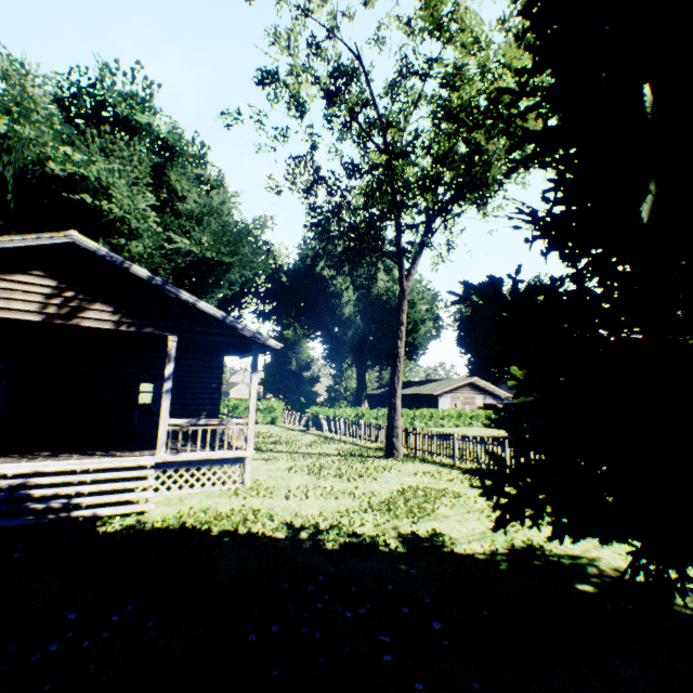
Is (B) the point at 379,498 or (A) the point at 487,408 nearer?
(A) the point at 487,408

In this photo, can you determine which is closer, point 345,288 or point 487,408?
point 487,408

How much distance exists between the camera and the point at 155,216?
88.8 ft

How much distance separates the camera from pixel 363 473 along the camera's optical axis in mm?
13219

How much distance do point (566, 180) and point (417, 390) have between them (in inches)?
1636

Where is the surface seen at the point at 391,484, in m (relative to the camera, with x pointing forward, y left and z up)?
(11.70, -1.52, -4.66)

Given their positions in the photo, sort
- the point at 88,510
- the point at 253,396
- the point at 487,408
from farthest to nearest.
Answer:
the point at 253,396 > the point at 88,510 > the point at 487,408

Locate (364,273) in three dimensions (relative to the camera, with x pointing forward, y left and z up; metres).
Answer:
(41.56, -2.14, 8.77)

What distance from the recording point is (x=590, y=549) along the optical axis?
22.9 feet

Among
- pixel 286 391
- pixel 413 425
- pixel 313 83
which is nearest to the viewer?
pixel 313 83

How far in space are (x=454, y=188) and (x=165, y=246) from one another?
23.1m

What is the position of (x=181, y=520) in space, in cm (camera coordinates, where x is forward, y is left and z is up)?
(783, 373, -393)

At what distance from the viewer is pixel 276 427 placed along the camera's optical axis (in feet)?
101

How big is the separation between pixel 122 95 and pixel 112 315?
28.1 metres

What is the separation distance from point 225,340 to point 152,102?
29242mm

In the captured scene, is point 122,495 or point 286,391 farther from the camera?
point 286,391

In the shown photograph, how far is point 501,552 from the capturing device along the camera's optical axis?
22.0 ft

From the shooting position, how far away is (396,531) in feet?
25.0

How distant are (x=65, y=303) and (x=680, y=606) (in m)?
13.6

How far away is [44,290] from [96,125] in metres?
26.7

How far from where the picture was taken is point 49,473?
845 cm

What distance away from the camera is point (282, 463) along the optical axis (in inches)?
573

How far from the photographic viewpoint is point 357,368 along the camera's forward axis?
49.1 metres
